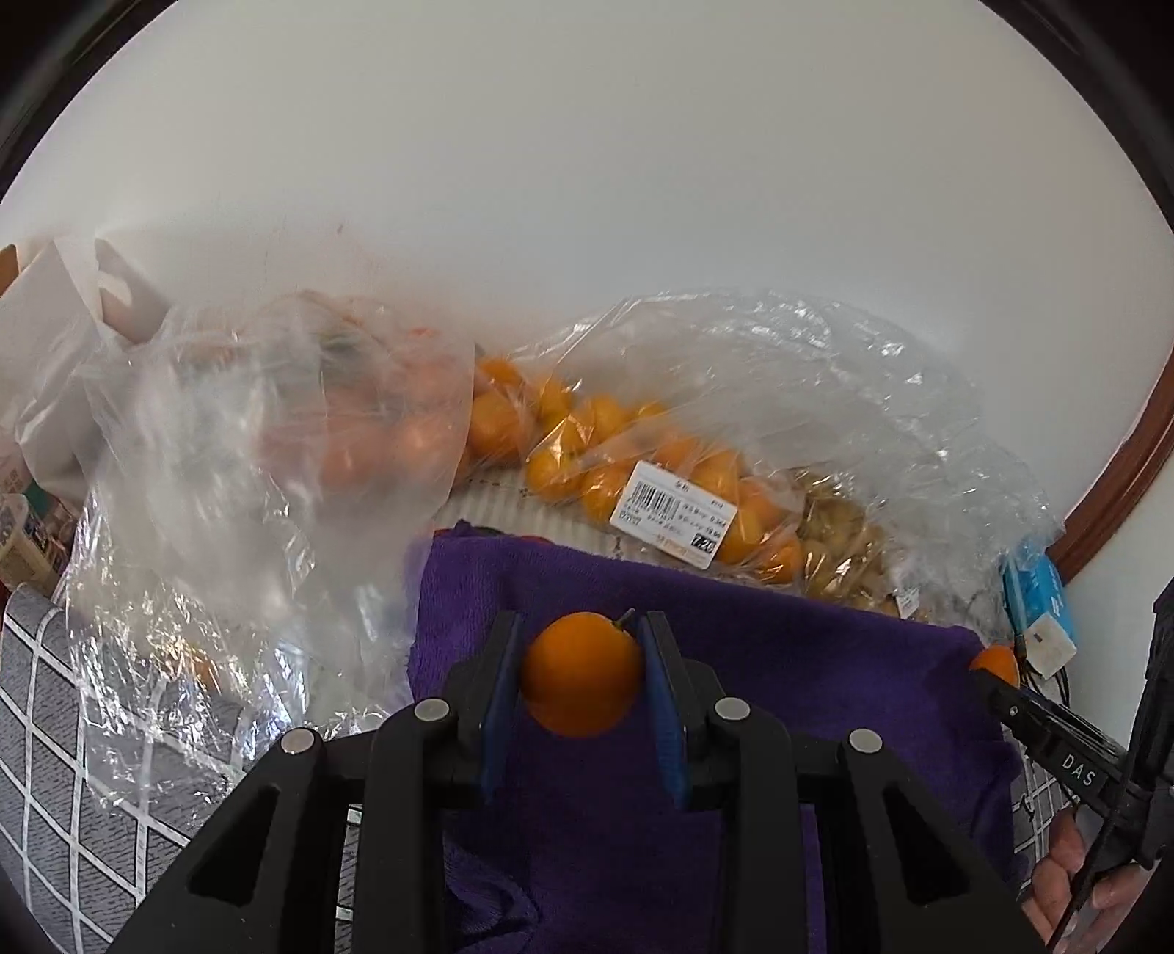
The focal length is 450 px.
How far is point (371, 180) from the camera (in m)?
0.200
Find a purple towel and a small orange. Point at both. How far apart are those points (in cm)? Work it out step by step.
Purple towel: at (588, 853), depth ~ 12.8 cm
Small orange: at (605, 485), depth ~ 22.8 cm
Difference across the image ~ 13.6 cm
Depth difference = 22.8 - 12.8 = 10.0 cm
Total distance = sqrt(difference across the image**2 + depth difference**2) = sqrt(13.6**2 + 10.0**2) = 16.9 cm
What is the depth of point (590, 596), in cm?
17.4
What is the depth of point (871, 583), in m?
0.226
